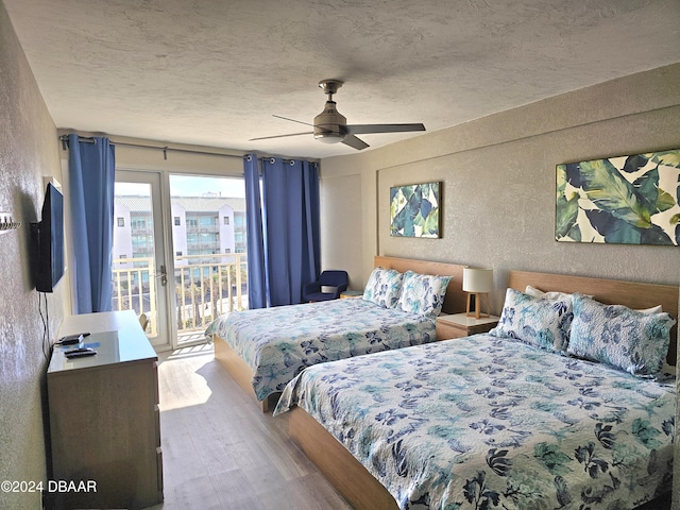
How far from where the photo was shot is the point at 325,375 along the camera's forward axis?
2.65 metres

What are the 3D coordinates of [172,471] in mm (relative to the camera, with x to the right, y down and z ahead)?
(-1042, 1347, 2641)

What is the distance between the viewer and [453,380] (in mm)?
2490

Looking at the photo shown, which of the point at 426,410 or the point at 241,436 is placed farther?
the point at 241,436

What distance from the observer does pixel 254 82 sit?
284 cm

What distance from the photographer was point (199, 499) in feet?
7.74

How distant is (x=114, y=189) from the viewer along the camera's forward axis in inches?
179

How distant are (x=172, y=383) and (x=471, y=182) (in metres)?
3.47

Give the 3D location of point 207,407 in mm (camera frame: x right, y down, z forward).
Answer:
(-1100, 1268, 3525)

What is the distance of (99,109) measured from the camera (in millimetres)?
3496

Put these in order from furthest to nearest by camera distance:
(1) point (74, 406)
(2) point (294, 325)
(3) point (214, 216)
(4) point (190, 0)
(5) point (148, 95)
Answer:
1. (3) point (214, 216)
2. (2) point (294, 325)
3. (5) point (148, 95)
4. (1) point (74, 406)
5. (4) point (190, 0)

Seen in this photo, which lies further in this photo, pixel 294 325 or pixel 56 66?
pixel 294 325

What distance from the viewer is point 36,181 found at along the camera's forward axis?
255 centimetres

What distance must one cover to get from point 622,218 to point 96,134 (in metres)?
4.86

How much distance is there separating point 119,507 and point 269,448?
93 centimetres

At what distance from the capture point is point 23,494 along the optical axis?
1513mm

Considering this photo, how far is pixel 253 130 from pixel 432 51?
2.37 metres

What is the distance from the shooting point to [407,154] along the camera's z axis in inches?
189

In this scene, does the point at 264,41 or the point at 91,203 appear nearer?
the point at 264,41

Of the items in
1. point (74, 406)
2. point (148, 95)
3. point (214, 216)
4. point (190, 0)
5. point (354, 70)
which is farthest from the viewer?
point (214, 216)

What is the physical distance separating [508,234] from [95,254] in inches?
162

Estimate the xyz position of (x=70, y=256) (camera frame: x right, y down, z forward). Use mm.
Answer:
(-2762, 16, 4348)

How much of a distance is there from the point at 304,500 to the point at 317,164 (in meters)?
4.64
